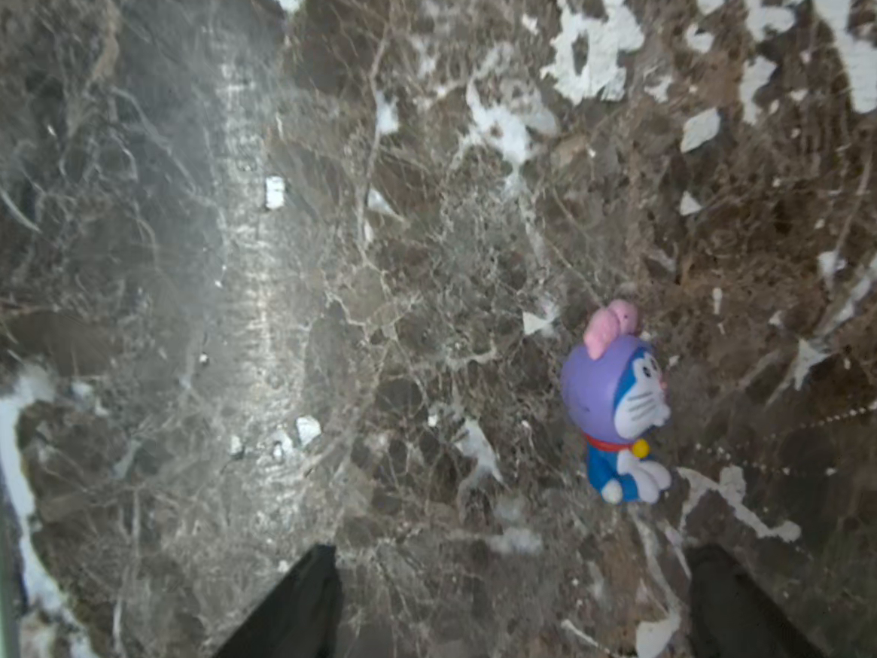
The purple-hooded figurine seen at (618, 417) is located 4.9 centimeters from the end effector's fingertips.
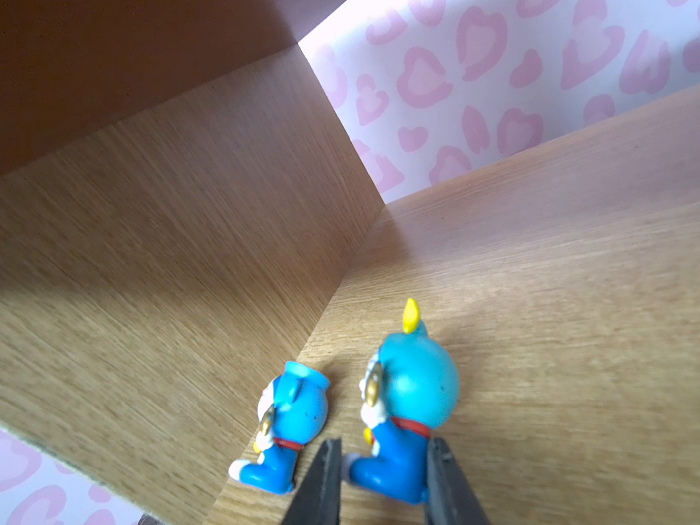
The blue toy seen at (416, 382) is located 2.2 centimeters from the end effector's fingertips.
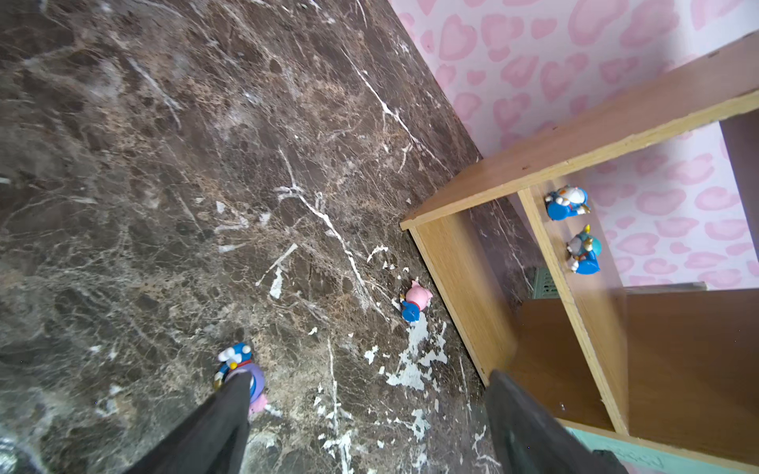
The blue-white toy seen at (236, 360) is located 16.2 centimeters from the end effector's fingertips.
